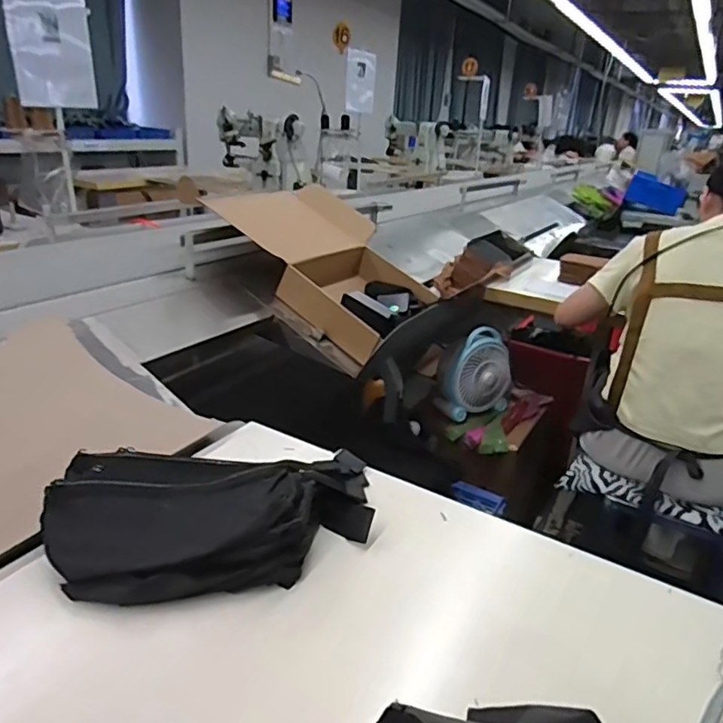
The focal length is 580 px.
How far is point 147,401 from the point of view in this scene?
885 mm

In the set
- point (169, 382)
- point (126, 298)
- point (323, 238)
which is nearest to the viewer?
point (126, 298)

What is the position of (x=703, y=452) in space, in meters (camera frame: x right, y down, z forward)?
(0.686, 0.182, 1.162)

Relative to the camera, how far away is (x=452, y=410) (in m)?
1.654

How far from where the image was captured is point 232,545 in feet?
1.675

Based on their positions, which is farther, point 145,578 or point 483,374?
point 483,374

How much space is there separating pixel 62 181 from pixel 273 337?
114.1 centimetres

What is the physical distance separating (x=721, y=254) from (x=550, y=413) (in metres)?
0.979

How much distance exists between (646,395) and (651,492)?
7.92 inches

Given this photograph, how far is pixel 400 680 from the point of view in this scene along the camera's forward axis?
1.555 feet

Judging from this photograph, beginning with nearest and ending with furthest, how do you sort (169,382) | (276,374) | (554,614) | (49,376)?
(554,614) < (49,376) < (169,382) < (276,374)

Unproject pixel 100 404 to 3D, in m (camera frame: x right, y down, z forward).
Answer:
(-0.375, 0.061, 0.833)

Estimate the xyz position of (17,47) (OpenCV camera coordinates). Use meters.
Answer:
(-1.006, -0.920, 1.696)

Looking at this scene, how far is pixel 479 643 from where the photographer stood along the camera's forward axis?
50.4 centimetres

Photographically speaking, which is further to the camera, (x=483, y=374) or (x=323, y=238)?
(x=483, y=374)

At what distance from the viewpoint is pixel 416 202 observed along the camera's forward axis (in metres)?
2.512

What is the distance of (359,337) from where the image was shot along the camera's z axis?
1231mm

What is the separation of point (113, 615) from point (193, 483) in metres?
0.147

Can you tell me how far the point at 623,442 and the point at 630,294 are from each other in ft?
1.087

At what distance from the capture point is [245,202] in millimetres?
1432

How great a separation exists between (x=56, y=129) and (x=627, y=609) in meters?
1.984

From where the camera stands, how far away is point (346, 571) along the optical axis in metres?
0.552

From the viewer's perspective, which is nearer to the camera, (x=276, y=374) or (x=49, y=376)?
(x=49, y=376)
